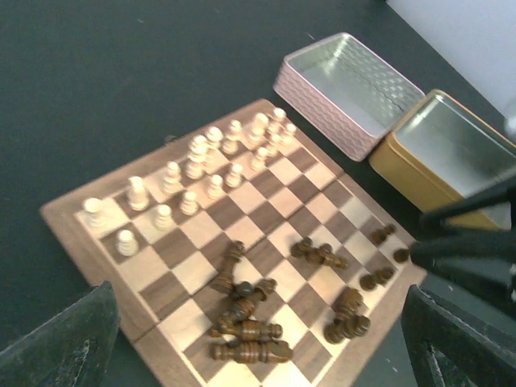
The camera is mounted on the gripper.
The board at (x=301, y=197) lies ahead of the gripper tips, along the gripper axis, by 24.5cm.
The lateral move that lines the hand up with the board is 4.3cm to the right.
